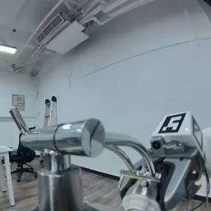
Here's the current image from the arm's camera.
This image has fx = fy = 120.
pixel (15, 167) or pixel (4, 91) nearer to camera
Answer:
Pixel (15, 167).
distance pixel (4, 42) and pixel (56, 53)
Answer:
1.5 m.
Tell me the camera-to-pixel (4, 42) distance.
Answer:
2.6 m.
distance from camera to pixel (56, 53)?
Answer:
3.6 m.
